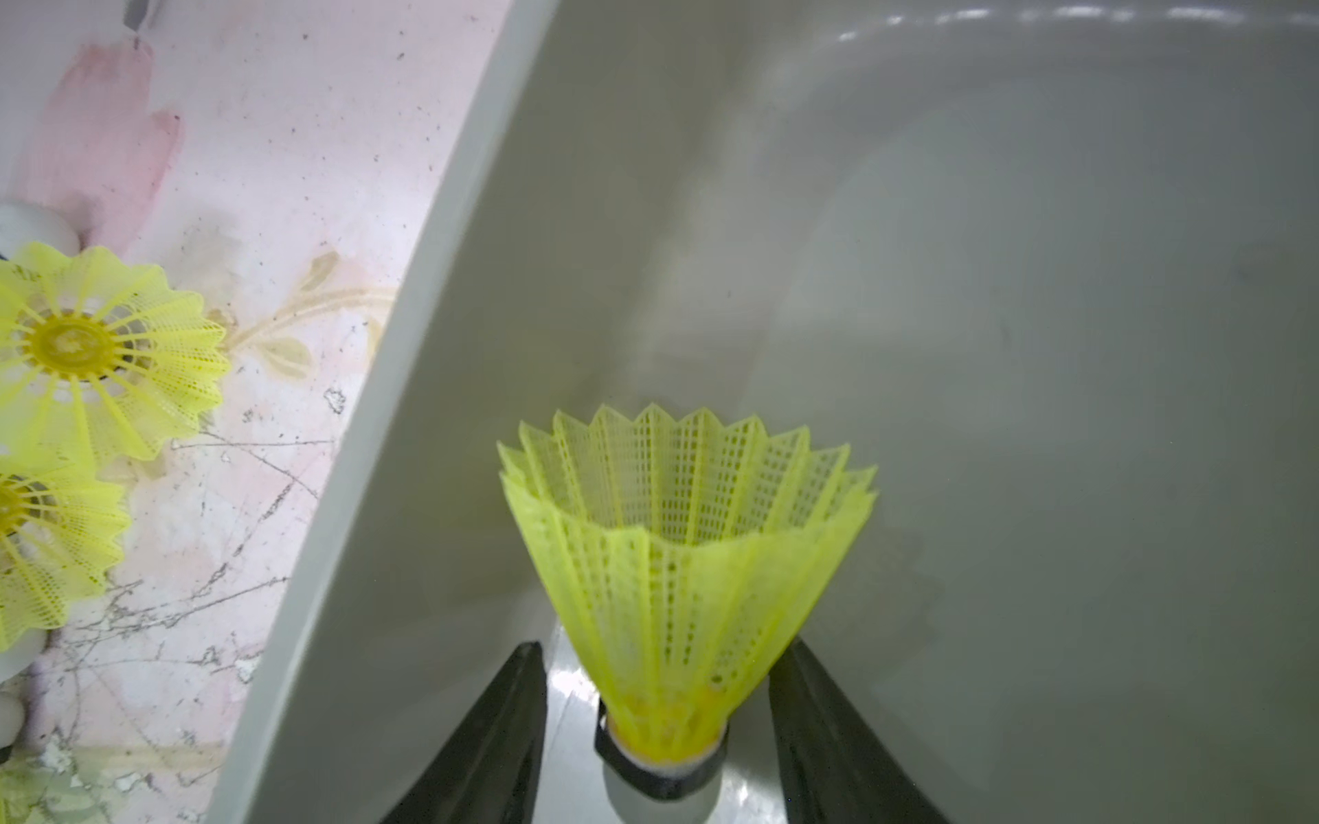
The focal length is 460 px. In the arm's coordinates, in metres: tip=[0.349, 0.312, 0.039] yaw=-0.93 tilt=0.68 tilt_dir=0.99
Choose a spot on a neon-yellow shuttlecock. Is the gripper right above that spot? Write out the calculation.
Neon-yellow shuttlecock: at (678, 571)
Going straight down, the gripper lands at: (656, 665)
Offset right in the image ≈ 0.011 m
Offset up in the image ≈ 0.023 m
Image right, in the arm's axes = (cos(yaw), sin(yaw)) = (cos(-0.93), sin(-0.93)) = (0.598, -0.802)
Image up, in the arm's axes = (-sin(yaw), cos(yaw)) = (0.802, 0.598)
Move = offset right × image right + offset up × image up = 0.011 × (0.598, -0.802) + 0.023 × (0.802, 0.598) = (0.025, 0.005) m
Target = tip + move = (0.349, 0.312) + (0.025, 0.005) = (0.374, 0.317) m
Distance to move = √(0.025² + 0.005²) = 0.025 m
Lined up (within 0.02 m)? 0.025 ≥ 0.02, so no
